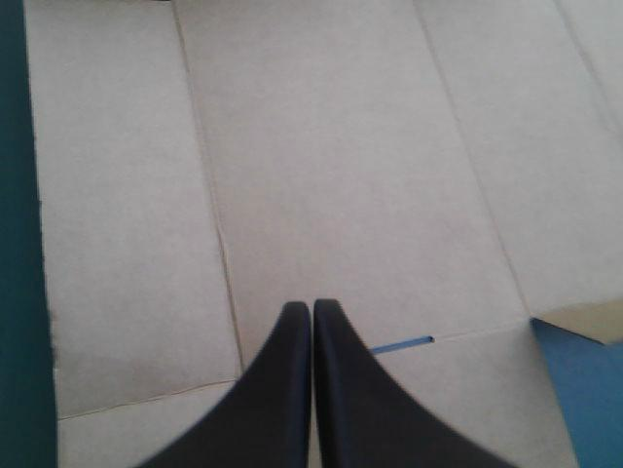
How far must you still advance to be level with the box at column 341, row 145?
21.5 centimetres
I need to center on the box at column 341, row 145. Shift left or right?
right
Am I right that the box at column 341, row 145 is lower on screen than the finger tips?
no
